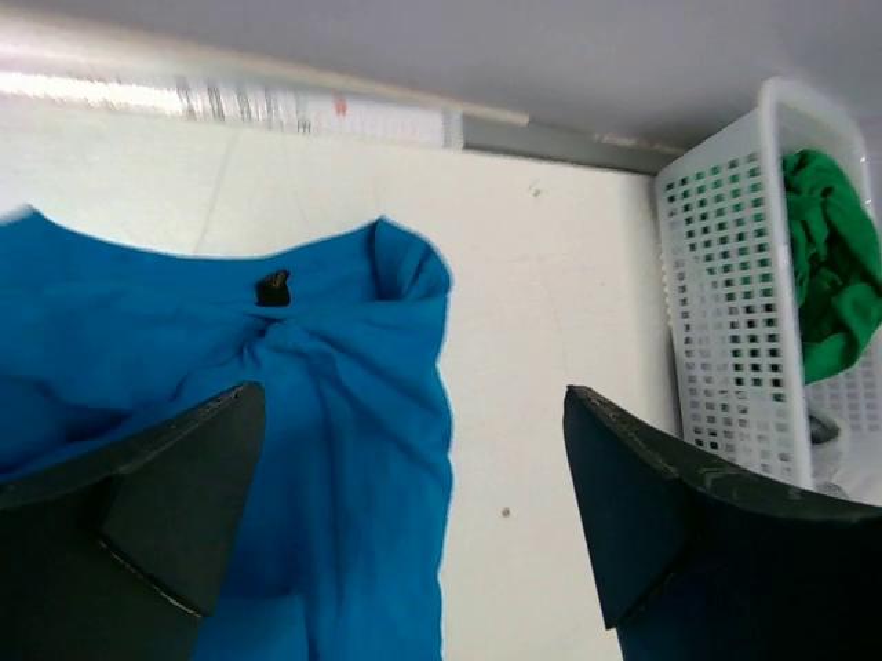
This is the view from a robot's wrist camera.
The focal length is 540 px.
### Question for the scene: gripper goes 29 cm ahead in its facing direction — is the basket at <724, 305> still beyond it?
no

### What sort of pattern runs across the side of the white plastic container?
Its side is covered in a grid of small rectangular holes.

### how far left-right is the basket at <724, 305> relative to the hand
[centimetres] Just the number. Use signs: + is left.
-22.1

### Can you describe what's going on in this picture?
A robot's or hand-held gripper is held open above a pale surface, with a rumpled blue piece of fabric lying on the left. On the right is a white perforated basket with green cloth inside. A grey surface runs along the top of the view.

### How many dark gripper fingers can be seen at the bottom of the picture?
Two dark gripper fingers are visible.

